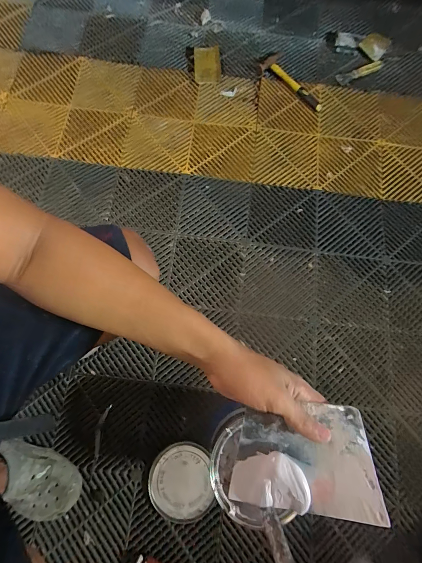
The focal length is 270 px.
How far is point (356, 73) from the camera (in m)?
0.928
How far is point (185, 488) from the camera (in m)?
0.609
